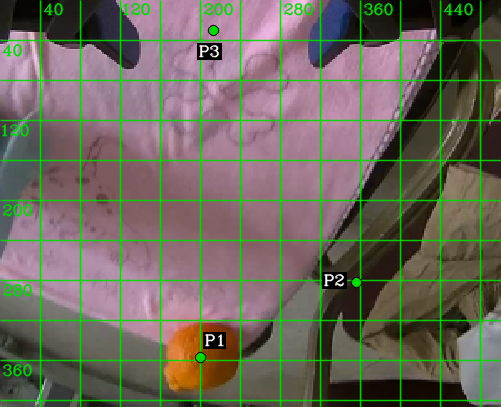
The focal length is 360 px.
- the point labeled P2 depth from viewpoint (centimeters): 36.2
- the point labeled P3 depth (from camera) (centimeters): 21.5
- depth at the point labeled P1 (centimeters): 41.9
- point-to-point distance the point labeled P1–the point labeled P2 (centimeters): 20.8
